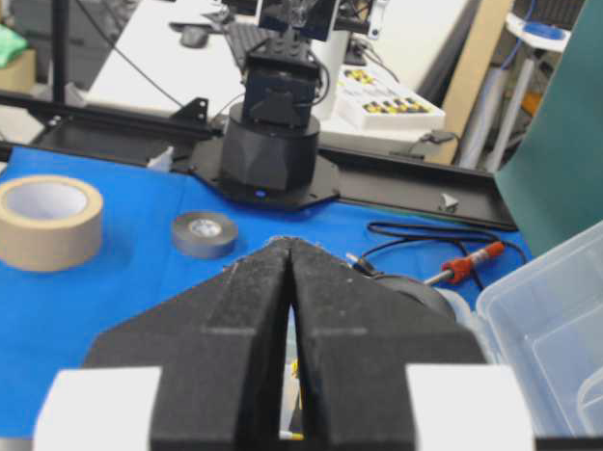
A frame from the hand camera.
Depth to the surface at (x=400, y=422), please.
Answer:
about 77 mm
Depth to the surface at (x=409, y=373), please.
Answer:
about 80 mm
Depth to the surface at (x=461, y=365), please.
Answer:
about 79 mm
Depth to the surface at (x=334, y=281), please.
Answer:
about 114 mm
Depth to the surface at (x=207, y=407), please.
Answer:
about 77 mm
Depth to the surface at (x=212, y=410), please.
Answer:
about 77 mm
